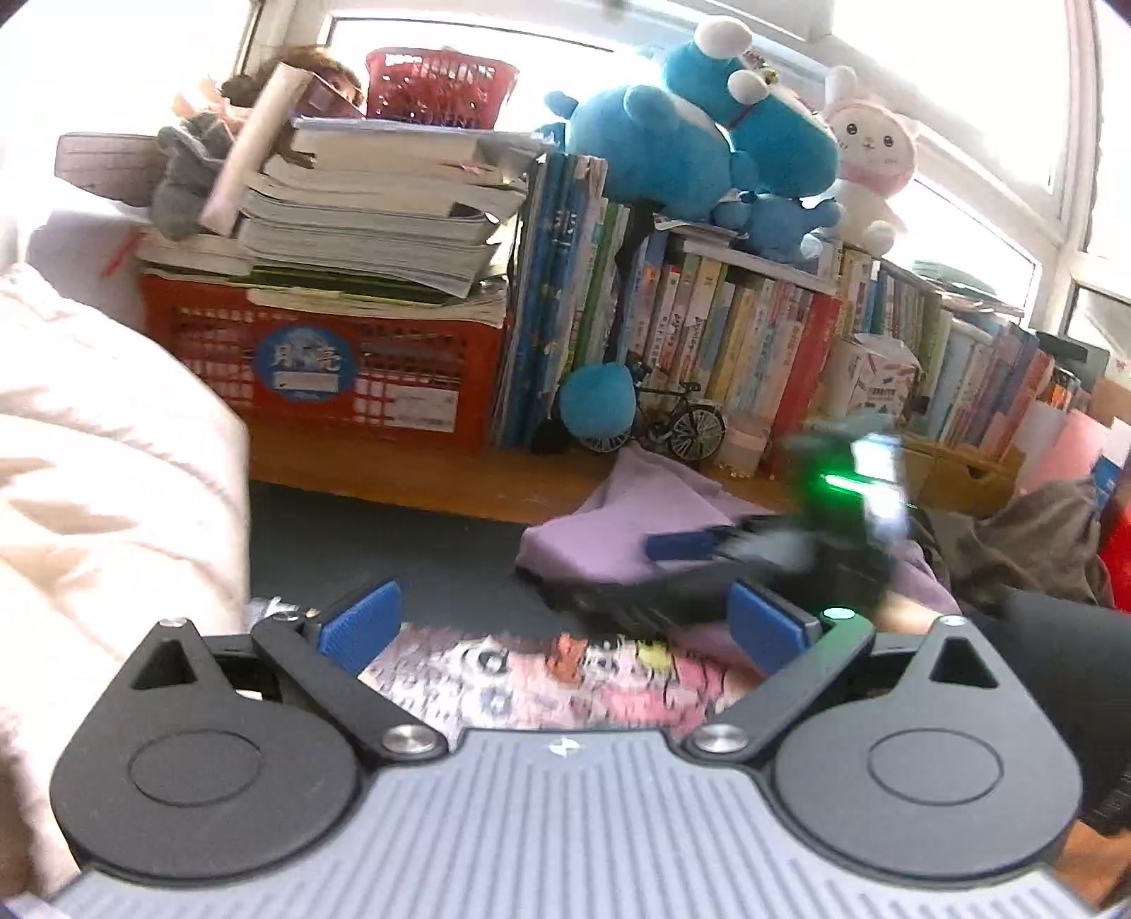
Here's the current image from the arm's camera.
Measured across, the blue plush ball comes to 7.4 cm.
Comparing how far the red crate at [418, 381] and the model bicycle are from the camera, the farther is the model bicycle.
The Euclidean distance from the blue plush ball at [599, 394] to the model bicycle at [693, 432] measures 13.7 cm.
